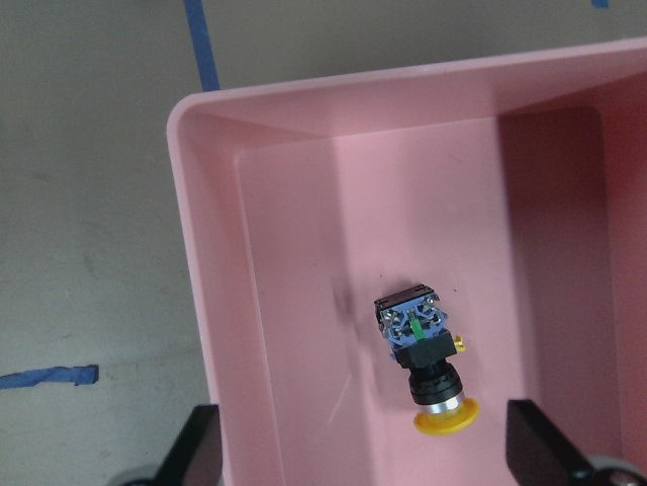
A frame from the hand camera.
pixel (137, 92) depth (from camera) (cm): 27
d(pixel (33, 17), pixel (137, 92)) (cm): 7
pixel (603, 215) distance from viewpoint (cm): 28
